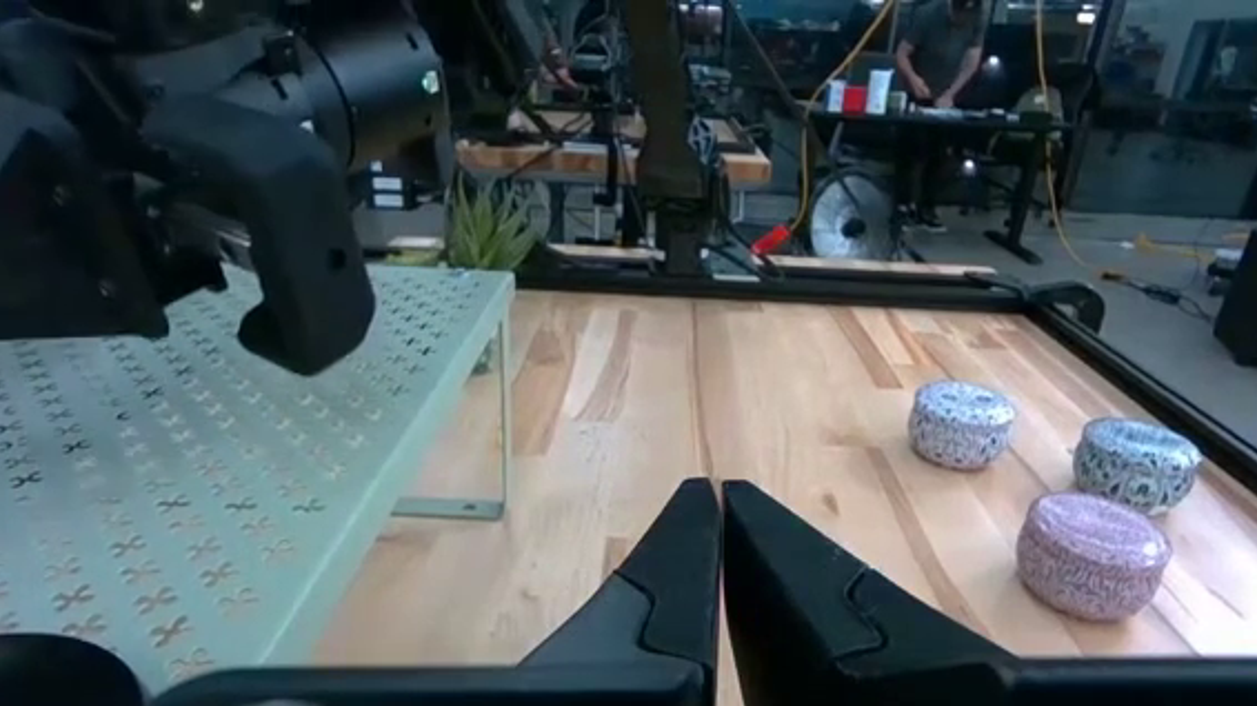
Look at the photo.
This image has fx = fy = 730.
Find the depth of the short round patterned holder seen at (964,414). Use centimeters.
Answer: 45.5 centimeters
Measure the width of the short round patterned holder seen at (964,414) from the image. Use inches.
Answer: 2.4 inches
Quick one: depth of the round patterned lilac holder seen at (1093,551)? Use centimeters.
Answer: 33.2 centimeters
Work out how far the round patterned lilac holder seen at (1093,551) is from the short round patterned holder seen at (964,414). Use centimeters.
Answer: 13.7 centimeters
